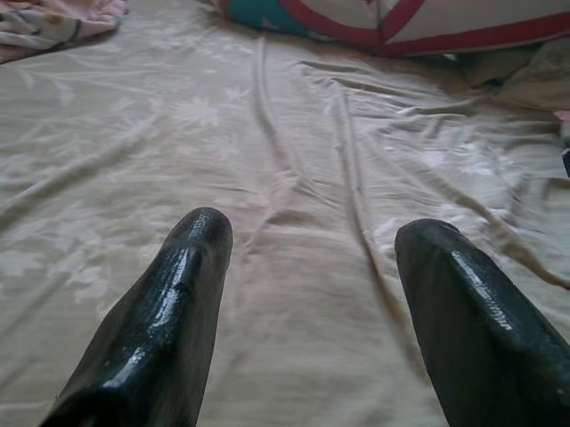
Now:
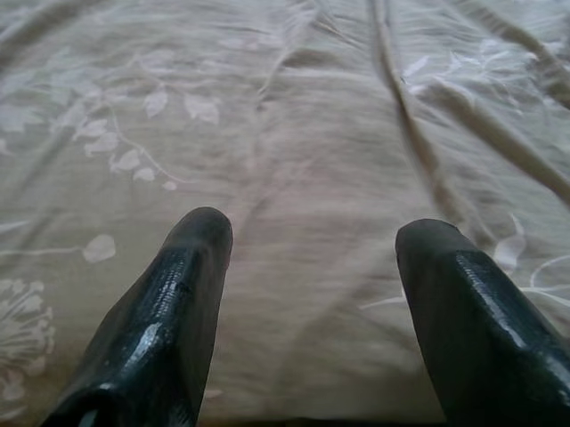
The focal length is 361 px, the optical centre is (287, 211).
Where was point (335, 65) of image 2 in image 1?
[313, 223]
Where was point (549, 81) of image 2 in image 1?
[501, 242]
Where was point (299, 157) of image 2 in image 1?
[278, 310]
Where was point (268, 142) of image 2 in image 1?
[249, 294]
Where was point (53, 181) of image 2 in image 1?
[38, 327]
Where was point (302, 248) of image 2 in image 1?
[276, 406]
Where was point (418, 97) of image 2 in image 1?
[386, 254]
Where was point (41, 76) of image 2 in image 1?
[51, 224]
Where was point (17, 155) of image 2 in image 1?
[9, 299]
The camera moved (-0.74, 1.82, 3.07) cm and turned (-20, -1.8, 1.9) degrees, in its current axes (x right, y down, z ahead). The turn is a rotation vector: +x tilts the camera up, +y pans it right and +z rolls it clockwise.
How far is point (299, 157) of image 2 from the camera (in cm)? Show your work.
Same point in image 1: (278, 310)
Lens distortion: small
Corrected for the turn = (278, 310) rotated by (20, 1.8, -1.9) degrees = (291, 182)
Parallax in y = 182 - 157 = 25 px
Pixels from centre = 182 - 211 = -29 px
Depth = (focal length * move down - pixels from centre * move ahead) / parallax = (361 * 1.82 - (-29) * 3.07) / 25 = (657.02 - (-89.03)) / 25 = 746.05 / 25 = 29.8 cm
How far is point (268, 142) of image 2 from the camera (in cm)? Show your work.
Same point in image 1: (249, 294)
Lens distortion: small
Corrected for the turn = (249, 294) rotated by (20, 1.8, -1.9) degrees = (262, 167)
Parallax in y = 167 - 142 = 25 px
Pixels from centre = 167 - 211 = -44 px
Depth = (focal length * move down - pixels from centre * move ahead) / parallax = (361 * 1.82 - (-44) * 3.07) / 25 = (657.02 - (-135.08)) / 25 = 792.1 / 25 = 31.7 cm
